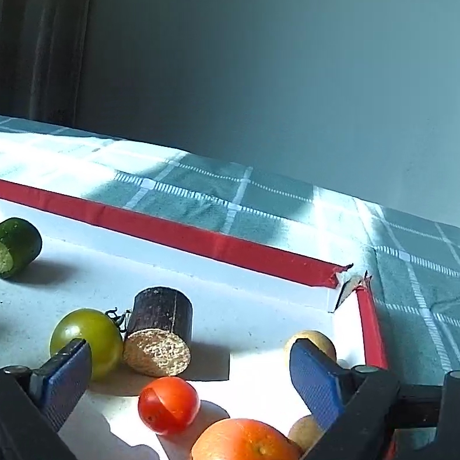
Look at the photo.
Set the gripper width for the red tomato: how wide is it?
1) 0.047 metres 2) 0.026 metres
2) 0.026 metres

For the orange and the red tomato, whose distance to the camera is larger?
1) the red tomato 2) the orange
1) the red tomato

